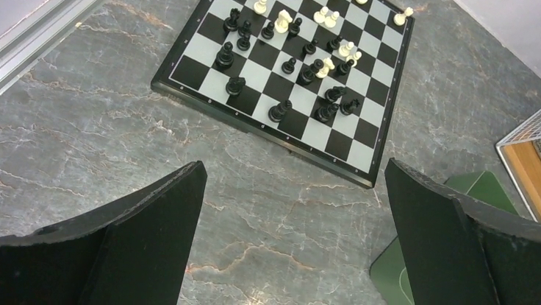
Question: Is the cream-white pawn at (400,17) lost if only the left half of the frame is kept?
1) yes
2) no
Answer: 1)

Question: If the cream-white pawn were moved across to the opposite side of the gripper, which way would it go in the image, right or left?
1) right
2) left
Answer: 2)

